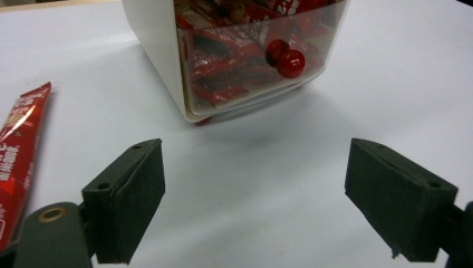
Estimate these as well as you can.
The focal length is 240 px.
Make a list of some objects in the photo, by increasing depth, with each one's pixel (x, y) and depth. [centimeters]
red snack packet: [210, 57]; 13.8 cm
white storage box: [209, 66]; 14.1 cm
red snack packet: [19, 135]; 15.4 cm
red snack packet: [222, 87]; 15.5 cm
red snack packet: [257, 74]; 16.1 cm

